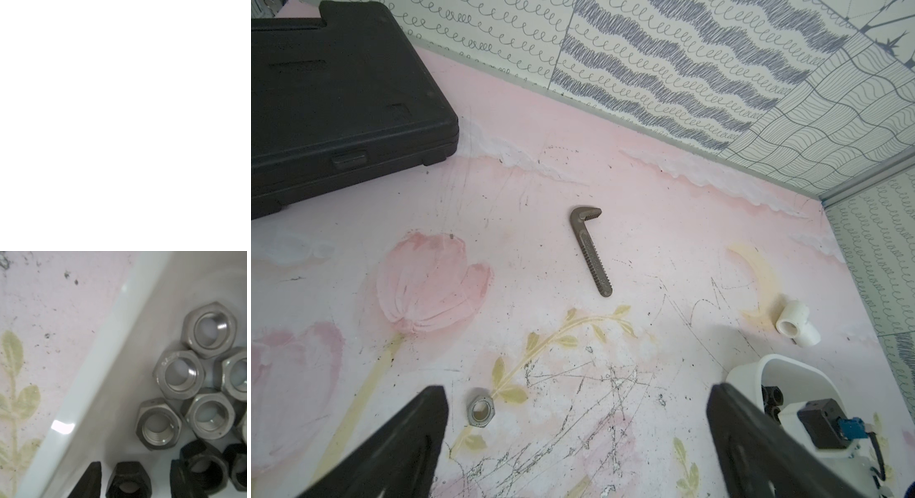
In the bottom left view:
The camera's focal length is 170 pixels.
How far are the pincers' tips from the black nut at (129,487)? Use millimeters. 17
